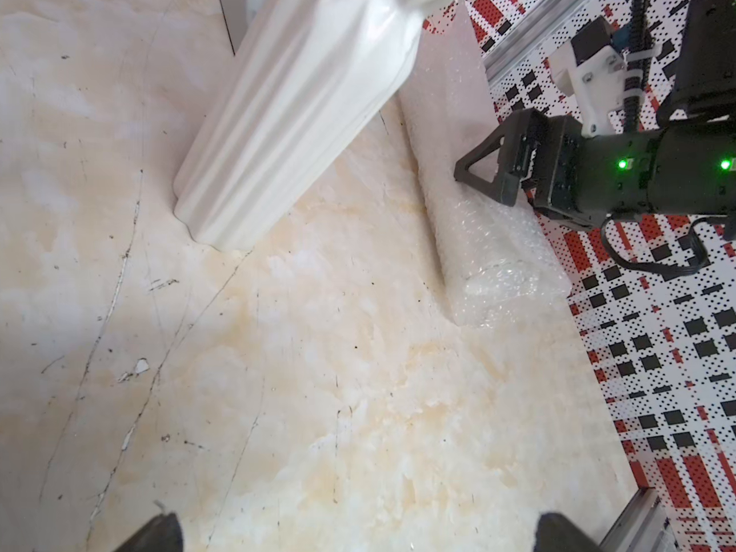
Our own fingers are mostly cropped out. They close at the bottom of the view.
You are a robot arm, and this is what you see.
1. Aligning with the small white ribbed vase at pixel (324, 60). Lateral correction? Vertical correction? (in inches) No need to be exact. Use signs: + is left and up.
[0, 4]
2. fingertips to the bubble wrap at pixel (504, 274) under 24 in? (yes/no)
yes
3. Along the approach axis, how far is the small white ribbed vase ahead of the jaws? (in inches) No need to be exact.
4
